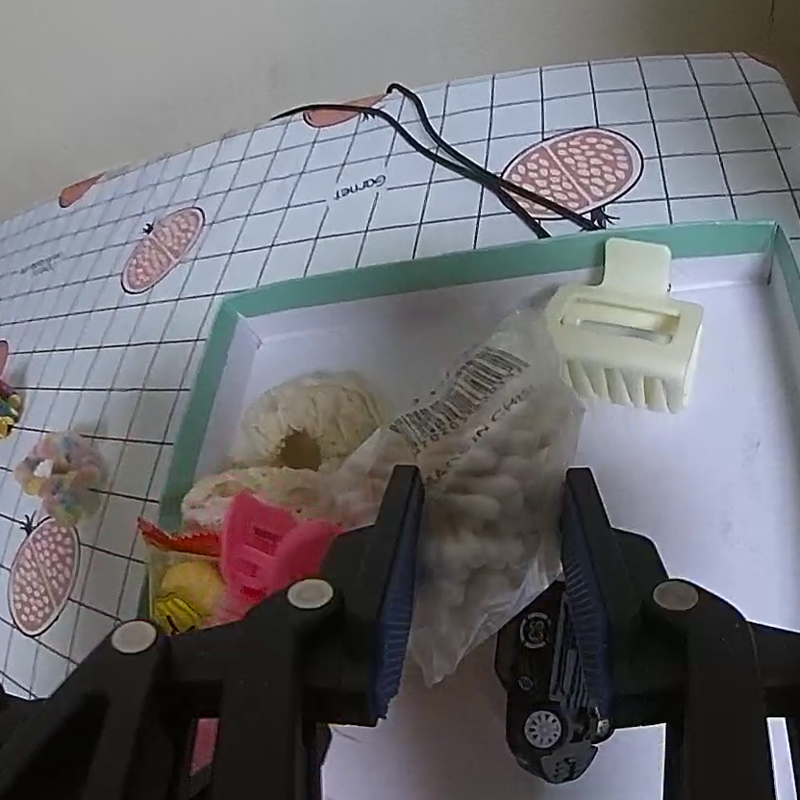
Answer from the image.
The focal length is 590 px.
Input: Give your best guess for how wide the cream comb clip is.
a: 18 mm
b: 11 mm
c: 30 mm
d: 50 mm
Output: d: 50 mm
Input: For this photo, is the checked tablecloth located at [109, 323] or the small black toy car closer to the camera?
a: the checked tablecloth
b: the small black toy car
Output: b: the small black toy car
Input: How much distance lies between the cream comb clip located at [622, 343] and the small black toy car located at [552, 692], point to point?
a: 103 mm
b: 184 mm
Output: a: 103 mm
